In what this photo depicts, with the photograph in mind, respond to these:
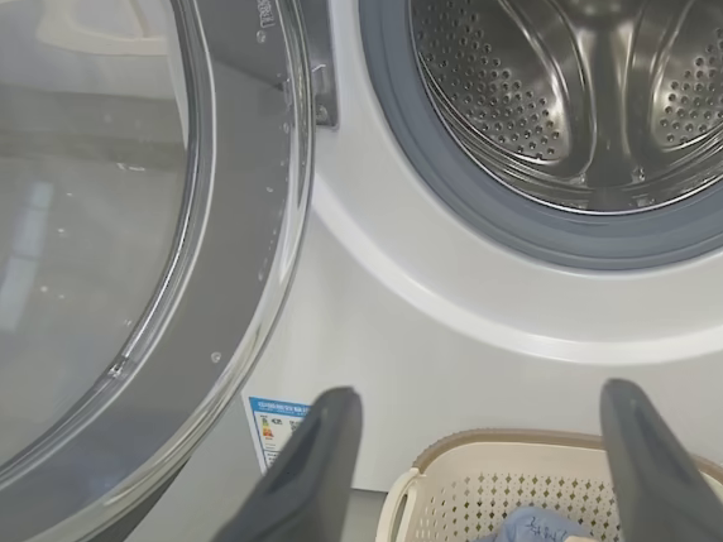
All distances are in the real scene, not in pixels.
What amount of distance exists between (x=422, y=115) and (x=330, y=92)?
6.0cm

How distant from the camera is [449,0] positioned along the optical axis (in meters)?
0.39

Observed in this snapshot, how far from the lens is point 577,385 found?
48.1cm

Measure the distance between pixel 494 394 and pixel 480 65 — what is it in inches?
10.38

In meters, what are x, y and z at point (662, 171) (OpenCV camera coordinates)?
(0.215, -0.073, 0.414)

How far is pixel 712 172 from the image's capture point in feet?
1.29

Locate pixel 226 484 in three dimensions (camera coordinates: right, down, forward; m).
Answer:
(-0.134, 0.219, 0.669)

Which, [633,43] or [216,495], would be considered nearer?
[633,43]

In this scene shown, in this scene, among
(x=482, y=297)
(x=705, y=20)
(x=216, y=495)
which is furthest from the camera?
(x=216, y=495)

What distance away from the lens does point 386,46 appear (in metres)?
0.39

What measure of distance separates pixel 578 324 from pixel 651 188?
0.12 m

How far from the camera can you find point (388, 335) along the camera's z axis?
499 millimetres

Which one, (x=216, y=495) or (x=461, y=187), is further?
(x=216, y=495)

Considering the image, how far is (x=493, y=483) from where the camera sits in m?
0.54

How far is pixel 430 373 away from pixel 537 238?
5.86 inches

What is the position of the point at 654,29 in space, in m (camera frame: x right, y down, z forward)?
(0.189, -0.159, 0.378)

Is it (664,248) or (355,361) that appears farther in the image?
(355,361)

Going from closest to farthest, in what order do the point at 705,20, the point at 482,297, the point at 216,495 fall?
the point at 705,20
the point at 482,297
the point at 216,495

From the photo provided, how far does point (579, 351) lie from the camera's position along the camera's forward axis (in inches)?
18.56

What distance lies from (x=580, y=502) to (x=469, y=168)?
0.32 meters

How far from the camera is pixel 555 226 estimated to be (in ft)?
1.43

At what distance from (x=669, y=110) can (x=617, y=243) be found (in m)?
0.10

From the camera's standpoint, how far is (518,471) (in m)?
0.53
